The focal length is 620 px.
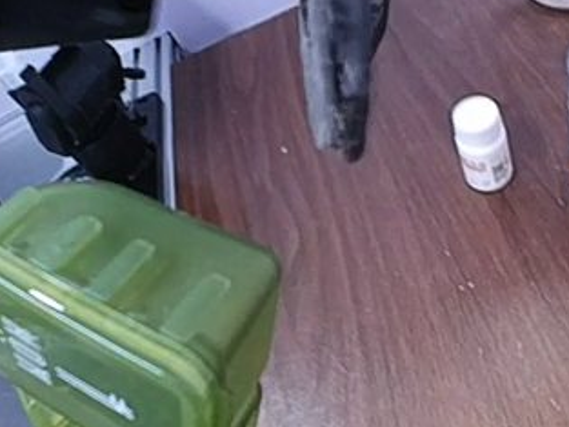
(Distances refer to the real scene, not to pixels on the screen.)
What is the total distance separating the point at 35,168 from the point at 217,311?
62.5 cm

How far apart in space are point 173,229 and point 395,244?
34.2 centimetres

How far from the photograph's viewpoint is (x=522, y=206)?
381 mm

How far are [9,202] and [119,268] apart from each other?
19mm

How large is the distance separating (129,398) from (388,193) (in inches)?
14.92

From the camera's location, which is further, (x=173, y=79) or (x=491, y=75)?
(x=173, y=79)

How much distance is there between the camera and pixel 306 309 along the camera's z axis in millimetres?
402

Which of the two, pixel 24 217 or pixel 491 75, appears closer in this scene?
pixel 24 217

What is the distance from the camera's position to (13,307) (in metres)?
0.066

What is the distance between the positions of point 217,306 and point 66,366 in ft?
0.064

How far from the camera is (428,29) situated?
520 millimetres

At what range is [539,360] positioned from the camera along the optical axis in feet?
1.046

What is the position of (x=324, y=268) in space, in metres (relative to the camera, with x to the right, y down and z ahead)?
(0.027, 0.037, 0.416)

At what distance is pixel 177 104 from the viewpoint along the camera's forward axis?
1.970ft

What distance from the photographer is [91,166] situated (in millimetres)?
508

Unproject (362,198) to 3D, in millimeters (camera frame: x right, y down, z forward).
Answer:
(56, -10, 439)

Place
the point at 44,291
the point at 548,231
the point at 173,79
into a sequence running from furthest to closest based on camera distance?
the point at 173,79
the point at 548,231
the point at 44,291

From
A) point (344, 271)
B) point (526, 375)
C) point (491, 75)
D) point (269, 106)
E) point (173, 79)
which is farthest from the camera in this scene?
point (173, 79)

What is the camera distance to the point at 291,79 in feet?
1.819

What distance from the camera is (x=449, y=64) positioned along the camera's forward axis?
1.582 feet

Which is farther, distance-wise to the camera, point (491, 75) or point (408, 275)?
point (491, 75)

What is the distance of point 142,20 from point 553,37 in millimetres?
411

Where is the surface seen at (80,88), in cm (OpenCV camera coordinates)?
(-15.6, -9.5, 44.8)
